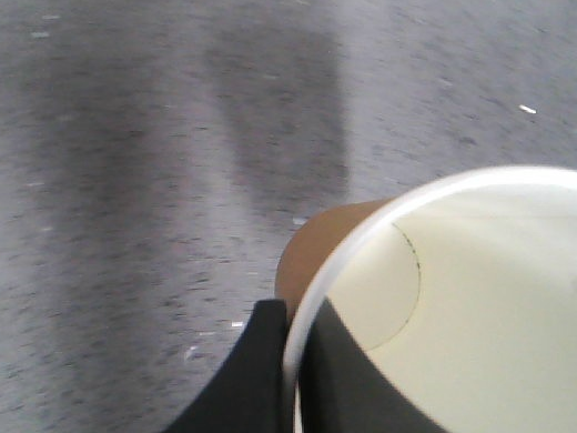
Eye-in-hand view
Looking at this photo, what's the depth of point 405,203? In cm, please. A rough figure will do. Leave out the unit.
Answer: 9
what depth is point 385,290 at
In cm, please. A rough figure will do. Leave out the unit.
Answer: 21
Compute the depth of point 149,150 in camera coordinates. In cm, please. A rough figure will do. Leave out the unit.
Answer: 28
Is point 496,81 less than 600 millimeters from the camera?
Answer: Yes.
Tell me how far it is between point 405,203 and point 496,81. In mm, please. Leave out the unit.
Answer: 267
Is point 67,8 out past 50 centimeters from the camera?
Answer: No.
